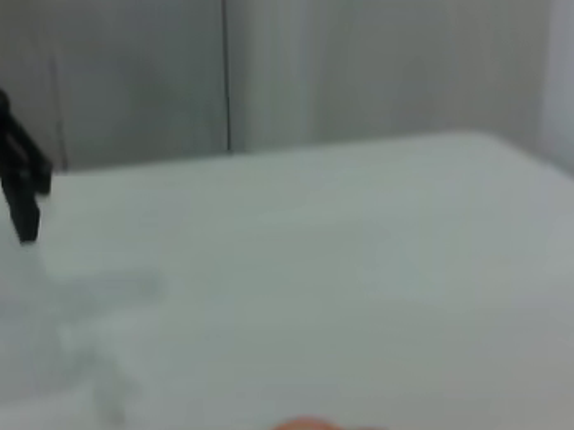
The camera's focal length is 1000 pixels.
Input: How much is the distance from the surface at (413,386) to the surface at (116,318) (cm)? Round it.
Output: 18
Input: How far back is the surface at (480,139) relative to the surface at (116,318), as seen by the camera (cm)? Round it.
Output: 35
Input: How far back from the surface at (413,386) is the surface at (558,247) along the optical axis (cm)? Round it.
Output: 18
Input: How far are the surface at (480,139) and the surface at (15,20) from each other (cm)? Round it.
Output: 102
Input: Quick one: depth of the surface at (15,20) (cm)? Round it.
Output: 169
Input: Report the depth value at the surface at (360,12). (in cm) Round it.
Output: 127
